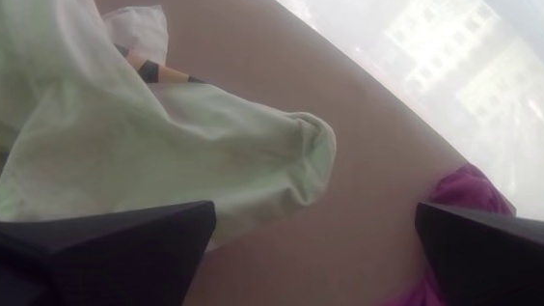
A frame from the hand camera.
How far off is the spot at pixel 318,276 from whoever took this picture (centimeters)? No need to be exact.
about 27 cm
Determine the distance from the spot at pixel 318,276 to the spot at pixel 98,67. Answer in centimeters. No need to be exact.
about 23 cm
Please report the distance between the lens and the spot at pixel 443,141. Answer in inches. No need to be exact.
about 16 in
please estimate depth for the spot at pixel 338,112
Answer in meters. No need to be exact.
about 0.36 m
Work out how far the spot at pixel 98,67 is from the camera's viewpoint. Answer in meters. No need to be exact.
about 0.19 m
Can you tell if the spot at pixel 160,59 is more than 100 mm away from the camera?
yes
